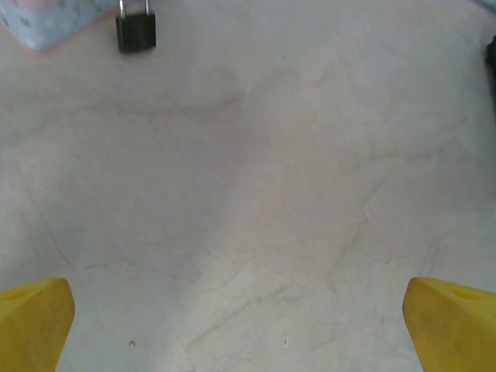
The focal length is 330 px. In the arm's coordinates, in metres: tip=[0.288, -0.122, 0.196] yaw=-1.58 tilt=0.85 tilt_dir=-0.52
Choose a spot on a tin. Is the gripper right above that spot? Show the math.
Tin: pixel (56, 7)
Going straight down, the gripper lands at: (120, 274)
Offset right in the picture ≈ -0.062 m
Offset up in the picture ≈ 0.162 m
Picture right, in the arm's axes = (cos(yaw), sin(yaw)) = (cos(-1.58), sin(-1.58)) = (-0.009, -1.000)
Picture up, in the arm's axes = (-sin(yaw), cos(yaw)) = (1.000, -0.009)
Move = offset right × picture right + offset up × picture up = -0.062 × (-0.009, -1.000) + 0.162 × (1.000, -0.009) = (0.163, 0.061) m
New position = tip + move = (0.288, -0.122) + (0.163, 0.061) = (0.451, -0.061) m
Length of the move = √(0.163² + 0.061²) = 0.174 m
Lined up (within 0.02 m)? 0.174 ≥ 0.02, so no
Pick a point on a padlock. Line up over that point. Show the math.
Padlock: pixel (135, 30)
Going straight down, the gripper lands at: (120, 274)
Offset right in the picture ≈ -0.009 m (measured in the arm's xy plane; from this camera angle, the point appears right of the landing spot)
Offset up in the picture ≈ 0.186 m
Picture right, in the arm's axes = (cos(yaw), sin(yaw)) = (cos(-1.58), sin(-1.58)) = (-0.009, -1.000)
Picture up, in the arm's axes = (-sin(yaw), cos(yaw)) = (1.000, -0.009)
Move = offset right × picture right + offset up × picture up = -0.009 × (-0.009, -1.000) + 0.186 × (1.000, -0.009) = (0.186, 0.007) m
New position = tip + move = (0.288, -0.122) + (0.186, 0.007) = (0.474, -0.115) m
Length of the move = √(0.186² + 0.007²) = 0.186 m
Already lined up (within 0.02 m)? 0.186 ≥ 0.02, so no
